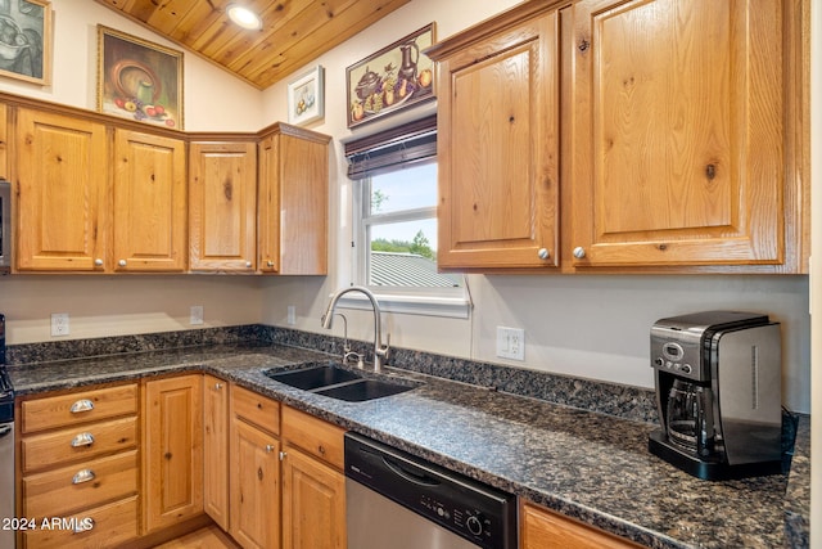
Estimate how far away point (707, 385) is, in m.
0.958
